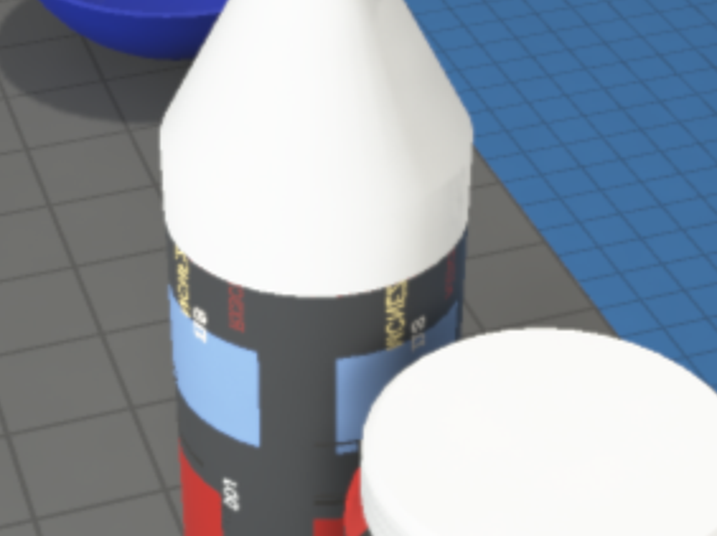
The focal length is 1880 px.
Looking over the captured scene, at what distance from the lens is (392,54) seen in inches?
14.50

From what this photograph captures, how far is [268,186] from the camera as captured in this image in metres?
0.367

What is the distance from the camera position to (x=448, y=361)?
367 millimetres

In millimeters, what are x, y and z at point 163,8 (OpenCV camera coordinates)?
(-72, -97, 701)

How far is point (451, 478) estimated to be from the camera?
1.114 feet

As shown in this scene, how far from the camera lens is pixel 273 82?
14.33 inches

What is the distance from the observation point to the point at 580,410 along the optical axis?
1.167ft

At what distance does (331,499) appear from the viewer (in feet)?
1.348

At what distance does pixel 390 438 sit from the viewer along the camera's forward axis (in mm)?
348

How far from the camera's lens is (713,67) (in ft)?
7.873
